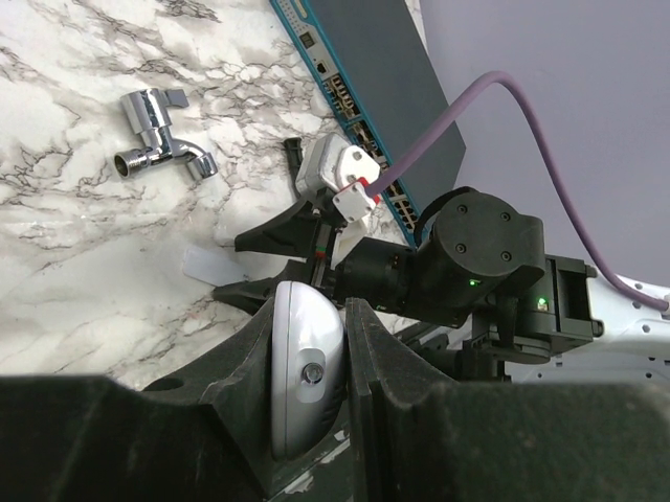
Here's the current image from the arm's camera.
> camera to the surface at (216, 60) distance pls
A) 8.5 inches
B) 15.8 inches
B
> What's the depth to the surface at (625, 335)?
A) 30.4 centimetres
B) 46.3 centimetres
A
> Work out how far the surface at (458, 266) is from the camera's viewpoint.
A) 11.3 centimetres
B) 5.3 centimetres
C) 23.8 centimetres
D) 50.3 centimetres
C
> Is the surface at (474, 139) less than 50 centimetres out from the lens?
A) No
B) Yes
A
